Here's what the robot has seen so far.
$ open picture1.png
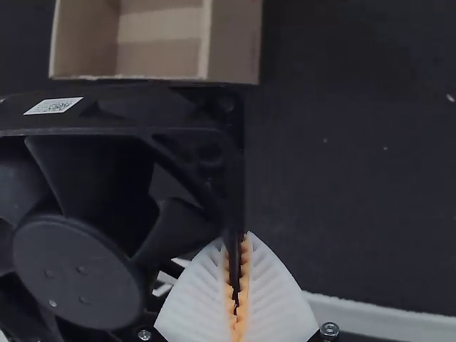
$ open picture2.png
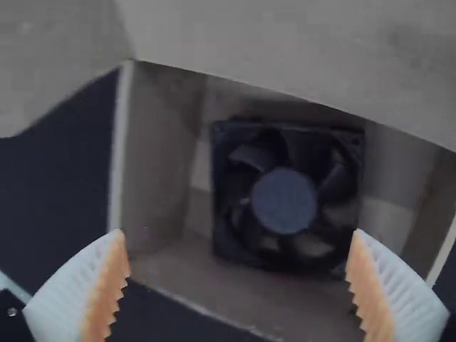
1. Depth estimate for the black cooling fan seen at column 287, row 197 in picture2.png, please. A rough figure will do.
24cm
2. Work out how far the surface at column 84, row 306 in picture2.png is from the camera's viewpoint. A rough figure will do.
10cm
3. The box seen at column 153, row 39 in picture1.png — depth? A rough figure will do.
37cm
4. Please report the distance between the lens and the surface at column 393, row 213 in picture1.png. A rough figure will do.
30cm
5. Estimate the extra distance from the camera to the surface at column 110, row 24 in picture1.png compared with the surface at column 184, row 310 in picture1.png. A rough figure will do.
26cm
